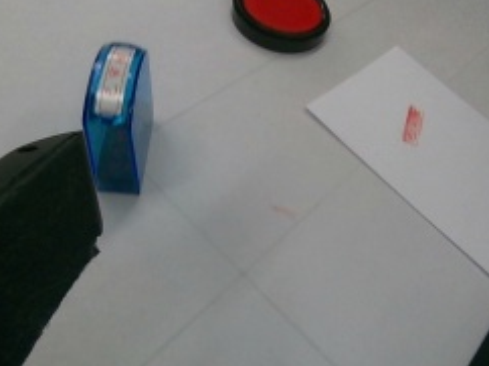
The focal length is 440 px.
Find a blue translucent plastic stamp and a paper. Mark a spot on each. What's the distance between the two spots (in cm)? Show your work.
Blue translucent plastic stamp: pixel (120, 112), depth ≈ 17.6 cm
Paper: pixel (449, 162), depth ≈ 27.7 cm
Offset across the image ≈ 17.1 cm
Depth offset = 27.7 − 17.6 = 10.1 cm
Total distance = √(offset across the image² + depth offset²) = √(17.1² + 10.1²) = 19.9 cm
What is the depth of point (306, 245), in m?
0.224
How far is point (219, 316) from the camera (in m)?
0.195
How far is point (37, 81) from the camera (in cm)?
23.9
